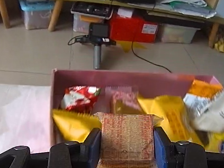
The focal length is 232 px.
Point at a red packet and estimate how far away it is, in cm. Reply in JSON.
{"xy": [79, 98], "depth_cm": 26.6}
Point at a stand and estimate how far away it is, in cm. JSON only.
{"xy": [97, 42], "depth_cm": 89.4}
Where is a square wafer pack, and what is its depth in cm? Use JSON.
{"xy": [127, 138], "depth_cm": 13.9}
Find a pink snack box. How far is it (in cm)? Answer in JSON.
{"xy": [97, 76], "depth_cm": 31.0}
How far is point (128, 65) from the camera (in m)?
0.994
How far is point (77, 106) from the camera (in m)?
0.258
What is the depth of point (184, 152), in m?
0.096
